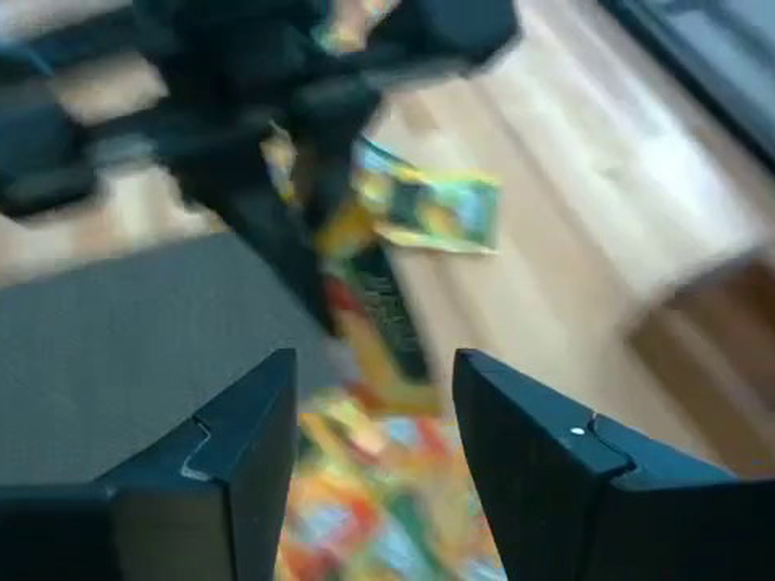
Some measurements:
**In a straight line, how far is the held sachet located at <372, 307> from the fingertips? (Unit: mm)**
approx. 63 mm

